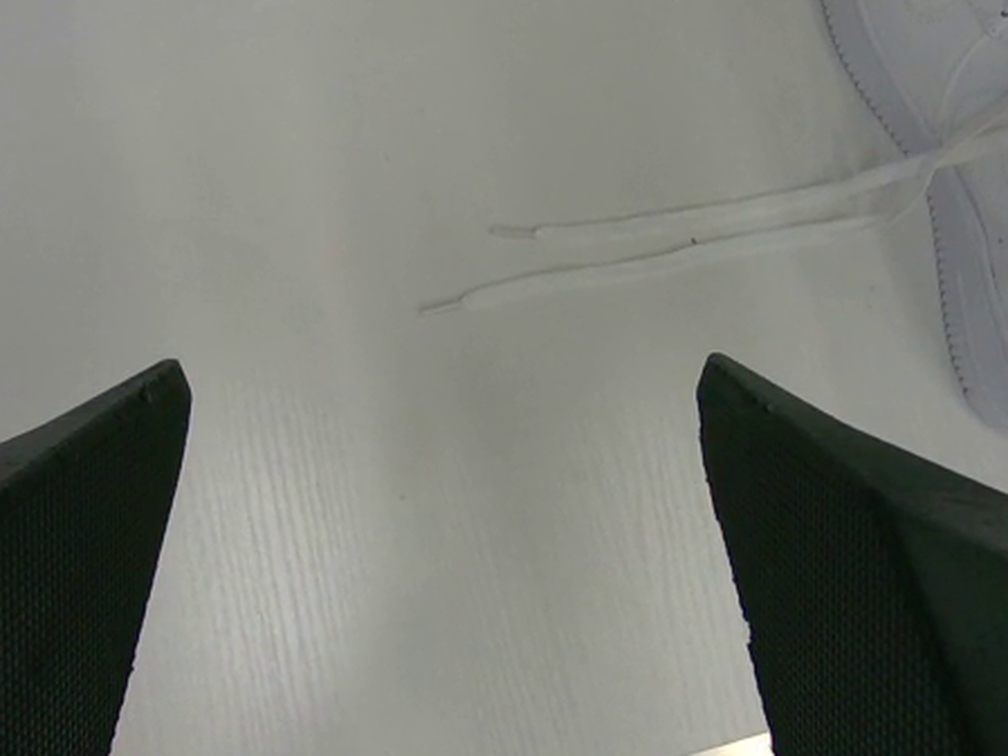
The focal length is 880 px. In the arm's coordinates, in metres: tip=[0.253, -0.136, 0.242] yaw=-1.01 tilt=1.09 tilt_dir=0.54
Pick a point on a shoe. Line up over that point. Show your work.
Shoe: at (959, 21)
Going straight down, the gripper lands at: (420, 422)
Error right in the picture ≈ 0.214 m
Error up in the picture ≈ 0.154 m
Picture right, in the arm's axes = (cos(yaw), sin(yaw)) = (cos(-1.01), sin(-1.01)) = (0.532, -0.847)
Picture up, in the arm's axes = (-sin(yaw), cos(yaw)) = (0.847, 0.532)
Move = error right × picture right + error up × picture up = 0.214 × (0.532, -0.847) + 0.154 × (0.847, 0.532) = (0.244, -0.099) m
New position = tip + move = (0.253, -0.136) + (0.244, -0.099) = (0.497, -0.235) m
Length of the move = √(0.244² + (-0.099)²) = 0.263 m
Lined up to begin with (within 0.02 m)? 0.263 ≥ 0.02, so no
